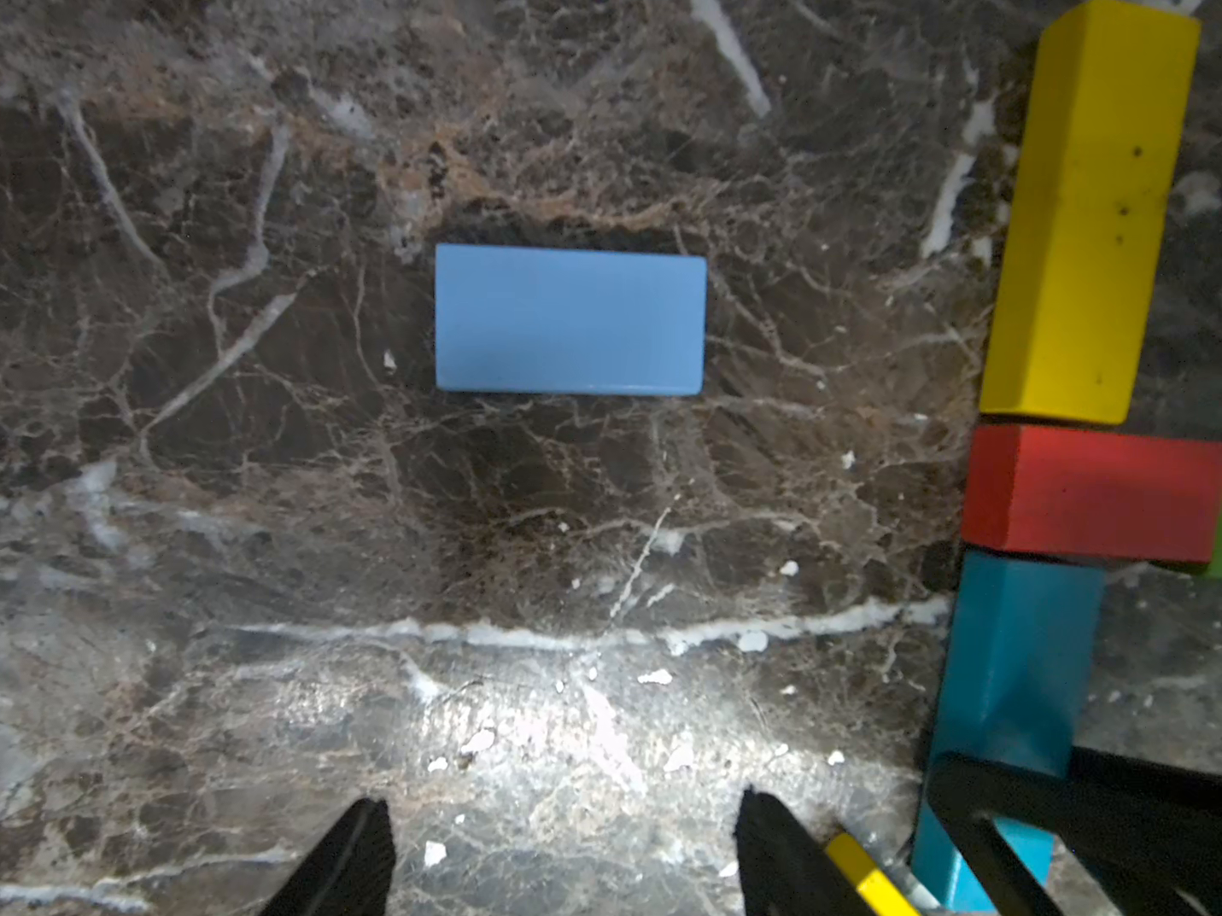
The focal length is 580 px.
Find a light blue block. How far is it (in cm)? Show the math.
Position in the image: (571, 319)
Opposite edges: (435, 317), (704, 326)
Size in pixels = sqrt((704 - 435)**2 + (326 - 317)**2) = 269 px
Physical size ~ 6.0 cm
Distance = focal length * physical size / size in pixels = 580 * 6.0 / 269 = 12.9 cm
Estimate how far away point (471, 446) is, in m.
0.142
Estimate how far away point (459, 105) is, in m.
0.134
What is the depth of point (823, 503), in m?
0.153
